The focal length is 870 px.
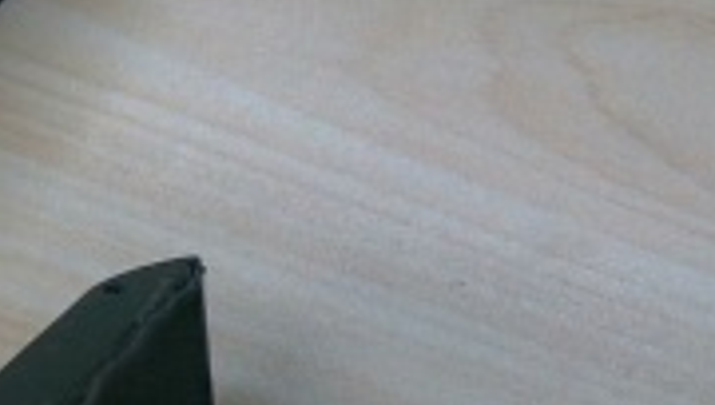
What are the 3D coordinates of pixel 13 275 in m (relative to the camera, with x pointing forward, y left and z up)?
(0.120, 0.045, -0.010)

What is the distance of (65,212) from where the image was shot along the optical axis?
0.407 feet

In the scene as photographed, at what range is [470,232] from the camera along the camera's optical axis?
11.6cm

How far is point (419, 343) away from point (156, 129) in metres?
0.051

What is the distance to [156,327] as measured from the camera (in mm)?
76

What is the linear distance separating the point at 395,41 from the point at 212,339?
54mm

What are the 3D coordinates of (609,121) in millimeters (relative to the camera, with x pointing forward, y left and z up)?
(123, -37, 12)

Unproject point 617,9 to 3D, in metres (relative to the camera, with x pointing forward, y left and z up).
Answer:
(0.135, -0.041, 0.030)

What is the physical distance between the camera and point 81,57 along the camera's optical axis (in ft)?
0.457

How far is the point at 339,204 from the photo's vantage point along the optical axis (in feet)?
0.394

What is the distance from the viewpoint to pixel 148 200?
0.406ft

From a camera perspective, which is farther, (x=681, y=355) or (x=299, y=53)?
(x=299, y=53)

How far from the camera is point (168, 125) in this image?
0.429 ft

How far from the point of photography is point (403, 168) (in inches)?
4.82

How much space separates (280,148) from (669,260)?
2.22 inches

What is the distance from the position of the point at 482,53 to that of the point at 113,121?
5.6 centimetres

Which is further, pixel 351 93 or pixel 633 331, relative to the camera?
pixel 351 93

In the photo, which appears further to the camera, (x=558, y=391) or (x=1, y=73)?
(x=1, y=73)

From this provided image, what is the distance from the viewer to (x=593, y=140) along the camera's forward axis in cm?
12.2

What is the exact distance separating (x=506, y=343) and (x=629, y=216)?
0.025 meters

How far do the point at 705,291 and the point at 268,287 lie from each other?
5.7 centimetres
